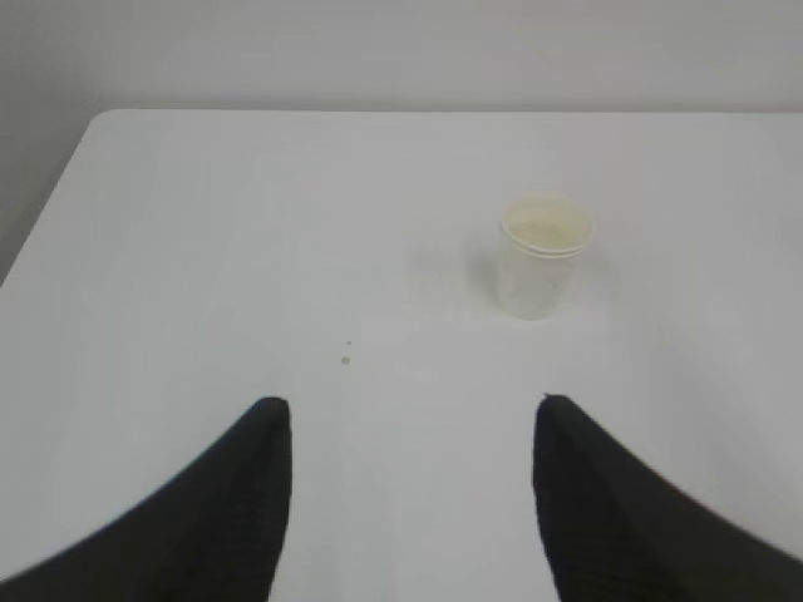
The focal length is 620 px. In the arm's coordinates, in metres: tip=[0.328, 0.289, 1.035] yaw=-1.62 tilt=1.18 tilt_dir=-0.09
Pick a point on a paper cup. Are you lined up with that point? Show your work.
Paper cup: pixel (542, 257)
Spot straight below the gripper: below the picture
Error right in the picture ≈ 0.119 m
Error up in the picture ≈ 0.283 m
Picture right, in the arm's axes = (cos(yaw), sin(yaw)) = (cos(-1.62), sin(-1.62)) = (-0.049, -0.999)
Picture up, in the arm's axes = (-sin(yaw), cos(yaw)) = (0.999, -0.049)
Move = error right × picture right + error up × picture up = 0.119 × (-0.049, -0.999) + 0.283 × (0.999, -0.049) = (0.277, -0.133) m
Goal = tip + move = (0.328, 0.289) + (0.277, -0.133) = (0.605, 0.156) m
Distance to move = √(0.277² + (-0.133)²) = 0.307 m
Lined up (within 0.02 m)? 0.307 ≥ 0.02, so no
